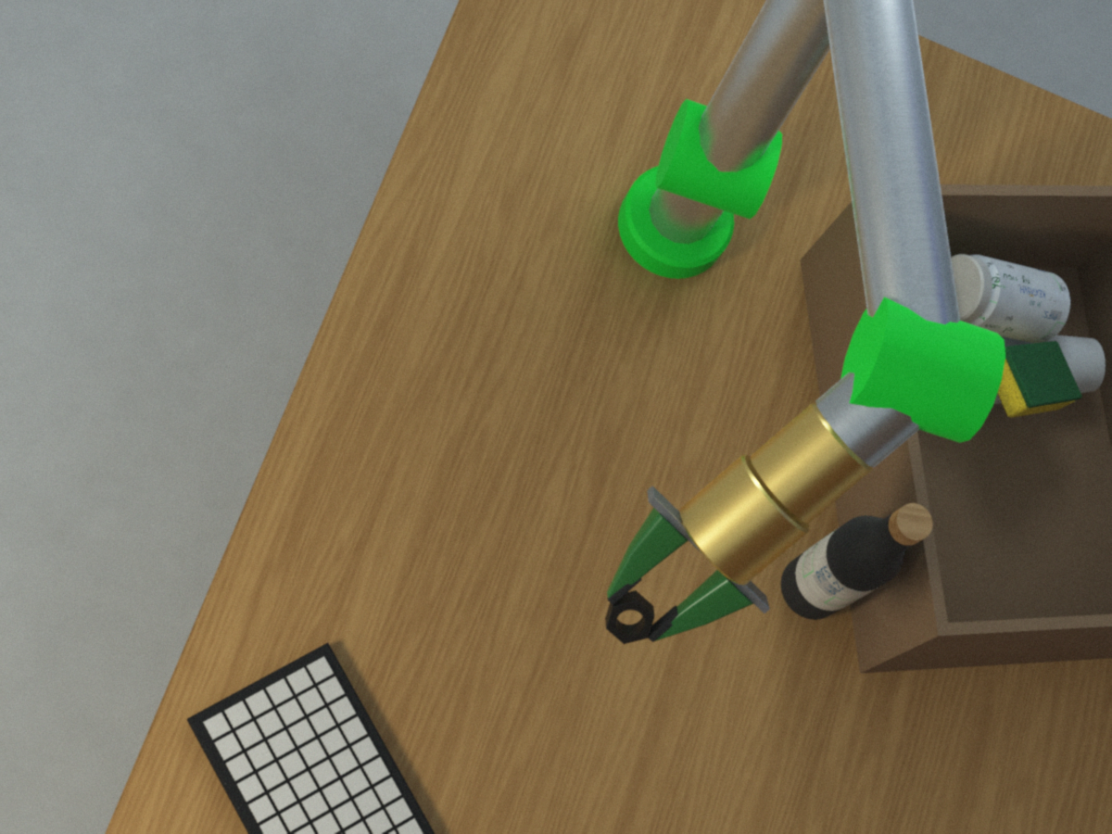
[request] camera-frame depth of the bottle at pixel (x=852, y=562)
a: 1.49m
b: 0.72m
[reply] a
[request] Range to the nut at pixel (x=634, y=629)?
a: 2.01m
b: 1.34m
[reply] b
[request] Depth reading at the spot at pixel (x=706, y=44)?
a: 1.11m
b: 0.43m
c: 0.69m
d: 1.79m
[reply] d
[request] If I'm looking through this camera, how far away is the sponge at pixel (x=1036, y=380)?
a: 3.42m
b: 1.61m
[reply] b
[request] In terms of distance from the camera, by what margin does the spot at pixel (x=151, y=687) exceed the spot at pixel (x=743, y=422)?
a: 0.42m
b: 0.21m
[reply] a
